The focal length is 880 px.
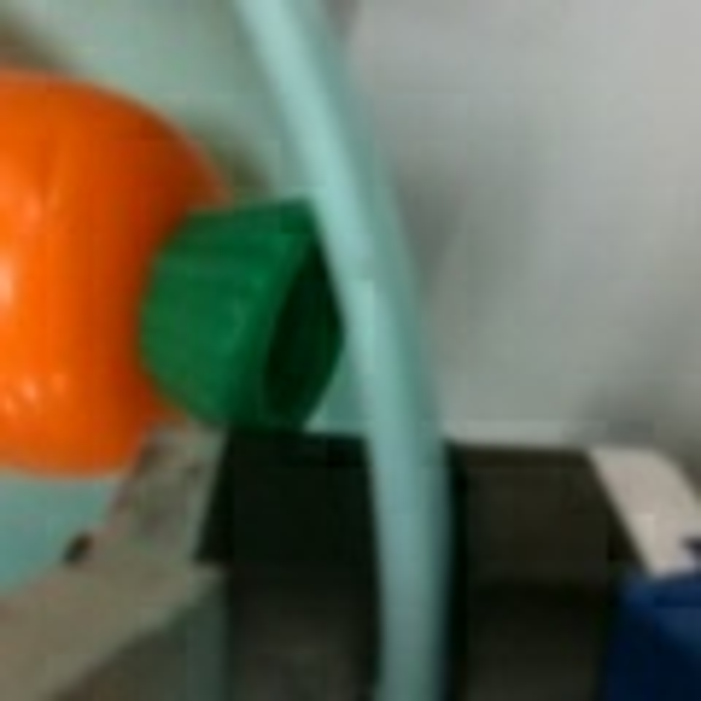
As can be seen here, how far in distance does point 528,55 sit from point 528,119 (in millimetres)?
17

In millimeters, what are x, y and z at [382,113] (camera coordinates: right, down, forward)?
(1, -74, 250)

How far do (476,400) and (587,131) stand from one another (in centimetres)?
8.2

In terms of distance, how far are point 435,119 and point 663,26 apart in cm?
6.6

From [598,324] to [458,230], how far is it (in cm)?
4.8

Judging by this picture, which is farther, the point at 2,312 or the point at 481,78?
the point at 481,78

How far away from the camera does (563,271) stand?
9.90 inches

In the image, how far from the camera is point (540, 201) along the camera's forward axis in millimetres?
250

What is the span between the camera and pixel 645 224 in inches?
9.80

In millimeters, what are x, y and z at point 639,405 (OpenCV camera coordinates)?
(74, 8, 253)

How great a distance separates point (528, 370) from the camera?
25.5 cm

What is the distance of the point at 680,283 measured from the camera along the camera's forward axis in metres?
0.250

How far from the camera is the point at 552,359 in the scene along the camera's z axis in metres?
0.254

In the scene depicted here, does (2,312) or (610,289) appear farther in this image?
(610,289)

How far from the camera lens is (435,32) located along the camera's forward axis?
0.246 metres

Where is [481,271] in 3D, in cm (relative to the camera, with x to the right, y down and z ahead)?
(3.0, -3.1, 25.3)

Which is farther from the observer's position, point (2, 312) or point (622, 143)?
point (622, 143)

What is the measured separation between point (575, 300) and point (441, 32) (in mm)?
83

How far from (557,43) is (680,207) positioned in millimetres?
56

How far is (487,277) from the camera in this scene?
0.830 ft

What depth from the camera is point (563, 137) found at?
248mm
